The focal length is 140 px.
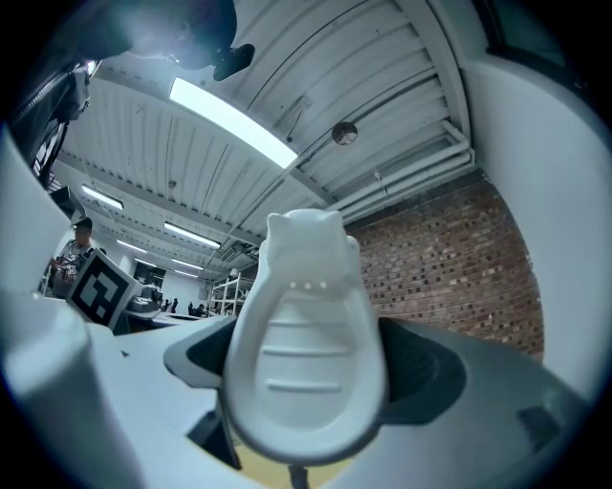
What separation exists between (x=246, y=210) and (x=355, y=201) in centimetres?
174.9

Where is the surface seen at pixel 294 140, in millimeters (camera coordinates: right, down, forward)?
(-142, -1088, 1271)

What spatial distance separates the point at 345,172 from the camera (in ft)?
5.300

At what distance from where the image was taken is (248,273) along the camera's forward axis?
3.856 meters

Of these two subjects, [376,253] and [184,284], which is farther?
[184,284]

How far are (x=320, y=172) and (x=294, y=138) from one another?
0.520 metres

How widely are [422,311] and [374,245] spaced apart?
0.868m

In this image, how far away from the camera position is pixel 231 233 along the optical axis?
2.681 meters

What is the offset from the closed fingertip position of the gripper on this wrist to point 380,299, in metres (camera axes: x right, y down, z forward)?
(0.757, 0.490, 1.258)

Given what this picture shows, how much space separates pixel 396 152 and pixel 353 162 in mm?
507

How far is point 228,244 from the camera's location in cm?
339.9

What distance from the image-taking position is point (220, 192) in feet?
6.202

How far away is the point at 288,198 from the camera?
2.058 meters

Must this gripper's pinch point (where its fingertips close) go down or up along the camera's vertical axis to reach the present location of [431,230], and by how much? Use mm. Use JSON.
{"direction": "up", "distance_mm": 222}

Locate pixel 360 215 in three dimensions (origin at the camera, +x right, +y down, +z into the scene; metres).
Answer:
(0.688, -0.425, 1.822)

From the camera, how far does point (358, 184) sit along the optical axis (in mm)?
1772

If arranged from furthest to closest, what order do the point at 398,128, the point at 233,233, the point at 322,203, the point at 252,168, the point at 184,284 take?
the point at 184,284
the point at 233,233
the point at 322,203
the point at 252,168
the point at 398,128

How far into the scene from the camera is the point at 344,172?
5.301 feet

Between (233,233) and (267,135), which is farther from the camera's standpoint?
(233,233)

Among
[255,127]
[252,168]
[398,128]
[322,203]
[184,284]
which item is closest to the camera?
[255,127]

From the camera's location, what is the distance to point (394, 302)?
1252 millimetres

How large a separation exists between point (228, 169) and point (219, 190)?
453 mm

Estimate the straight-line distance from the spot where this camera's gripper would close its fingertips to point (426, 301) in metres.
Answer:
1.492

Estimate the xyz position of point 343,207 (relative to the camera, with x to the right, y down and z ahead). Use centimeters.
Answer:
(43.8, -48.7, 170.3)

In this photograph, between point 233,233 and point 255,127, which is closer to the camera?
point 255,127

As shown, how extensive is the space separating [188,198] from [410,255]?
10.595ft

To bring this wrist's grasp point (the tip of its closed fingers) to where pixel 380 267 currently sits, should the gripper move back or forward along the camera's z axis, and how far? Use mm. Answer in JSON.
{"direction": "forward", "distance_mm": 1375}
